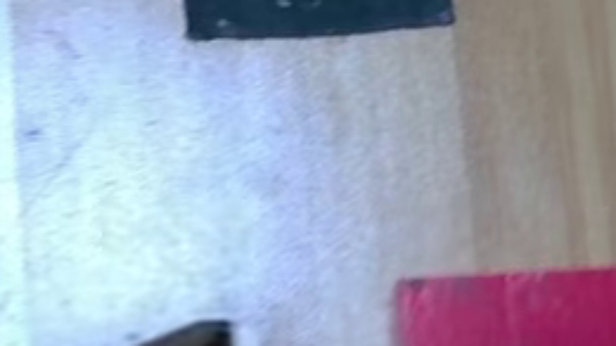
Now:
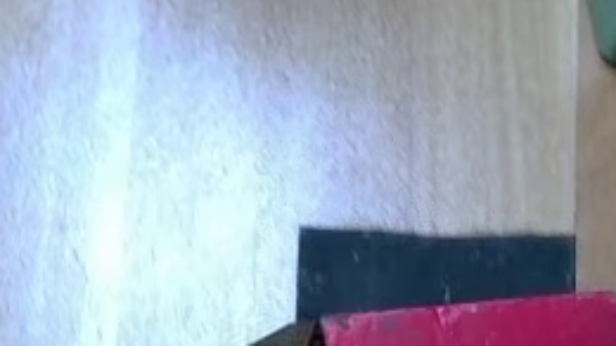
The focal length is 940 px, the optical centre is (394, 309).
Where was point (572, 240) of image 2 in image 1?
out of view
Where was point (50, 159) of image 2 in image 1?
out of view
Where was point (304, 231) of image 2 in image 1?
out of view
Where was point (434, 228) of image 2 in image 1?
out of view
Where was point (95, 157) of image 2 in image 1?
out of view
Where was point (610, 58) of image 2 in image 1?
out of view
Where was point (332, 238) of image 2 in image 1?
out of view
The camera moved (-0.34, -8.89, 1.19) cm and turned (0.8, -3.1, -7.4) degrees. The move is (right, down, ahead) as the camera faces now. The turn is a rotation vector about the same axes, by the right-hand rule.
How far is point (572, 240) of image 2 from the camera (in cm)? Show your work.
Same point in image 1: out of view, so can't triangulate
Depth ~ 16.6 cm
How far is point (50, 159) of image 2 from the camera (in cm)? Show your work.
Same point in image 1: out of view, so can't triangulate
Depth ~ 16.9 cm
